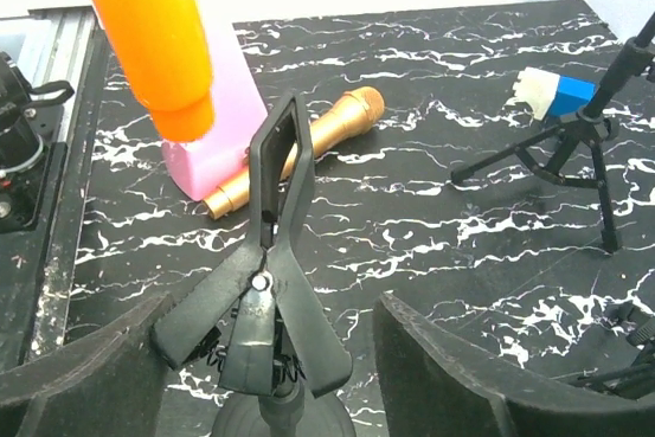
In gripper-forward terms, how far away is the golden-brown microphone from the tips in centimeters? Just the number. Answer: 35.3
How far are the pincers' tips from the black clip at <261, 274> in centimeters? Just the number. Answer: 3.5
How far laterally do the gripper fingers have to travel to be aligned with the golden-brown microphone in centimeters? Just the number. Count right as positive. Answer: 9.0
